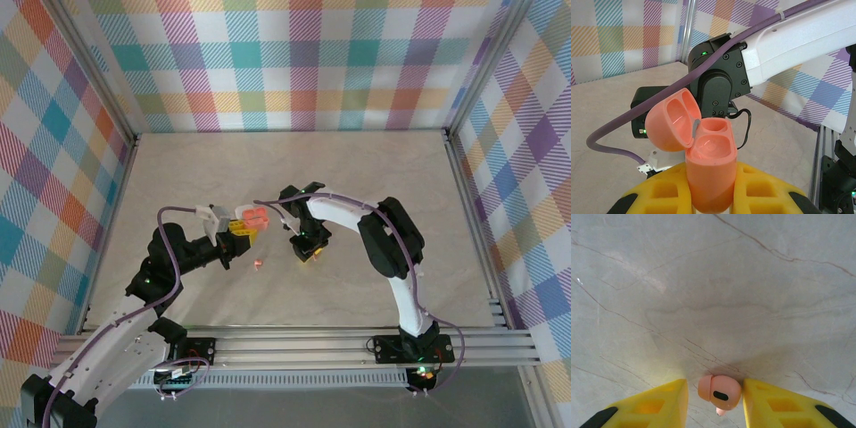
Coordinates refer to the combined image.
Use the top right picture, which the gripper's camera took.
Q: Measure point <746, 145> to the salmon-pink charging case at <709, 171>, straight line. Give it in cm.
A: around 45.6 centimeters
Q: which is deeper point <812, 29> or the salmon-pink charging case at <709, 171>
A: point <812, 29>
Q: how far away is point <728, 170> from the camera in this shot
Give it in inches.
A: around 2.5 inches
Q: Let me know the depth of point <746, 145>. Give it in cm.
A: around 49.9 centimeters
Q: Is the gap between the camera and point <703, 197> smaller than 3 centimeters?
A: no
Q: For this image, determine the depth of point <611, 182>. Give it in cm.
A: around 32.4 centimeters
